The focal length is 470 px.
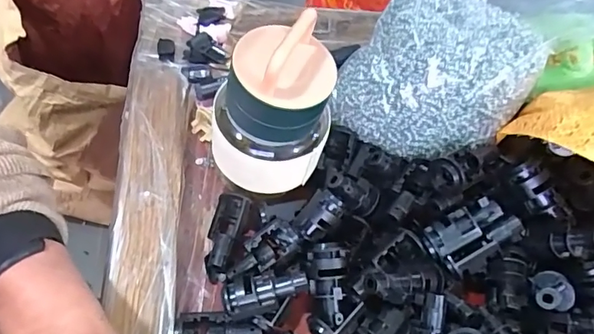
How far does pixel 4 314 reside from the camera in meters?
0.225

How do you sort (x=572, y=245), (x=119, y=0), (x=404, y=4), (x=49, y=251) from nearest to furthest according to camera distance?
(x=49, y=251) < (x=572, y=245) < (x=404, y=4) < (x=119, y=0)

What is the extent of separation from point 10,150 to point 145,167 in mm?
89

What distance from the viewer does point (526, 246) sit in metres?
0.316

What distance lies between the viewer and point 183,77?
37.3cm

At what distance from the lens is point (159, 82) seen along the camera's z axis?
1.208ft

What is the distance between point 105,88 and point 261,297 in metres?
0.406

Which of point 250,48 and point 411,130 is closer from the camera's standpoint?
point 250,48

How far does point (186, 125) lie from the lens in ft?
1.176

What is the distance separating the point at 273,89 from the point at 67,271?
148mm

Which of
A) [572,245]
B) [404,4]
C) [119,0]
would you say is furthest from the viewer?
[119,0]

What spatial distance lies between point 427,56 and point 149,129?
0.657ft

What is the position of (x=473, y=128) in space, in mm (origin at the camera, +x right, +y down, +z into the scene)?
(118, -25, 326)

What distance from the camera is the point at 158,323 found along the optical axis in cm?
28.0

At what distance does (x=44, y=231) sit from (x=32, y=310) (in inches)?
1.76

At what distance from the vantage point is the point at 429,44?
1.024 ft

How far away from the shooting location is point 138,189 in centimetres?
32.0

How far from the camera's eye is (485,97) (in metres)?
0.313

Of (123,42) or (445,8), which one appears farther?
(123,42)

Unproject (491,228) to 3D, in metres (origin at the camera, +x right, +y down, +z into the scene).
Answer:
(0.125, 0.040, 0.309)

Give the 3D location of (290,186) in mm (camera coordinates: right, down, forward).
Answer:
(-5, 14, 319)

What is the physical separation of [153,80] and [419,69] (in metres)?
0.201

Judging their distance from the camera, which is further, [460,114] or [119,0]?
[119,0]
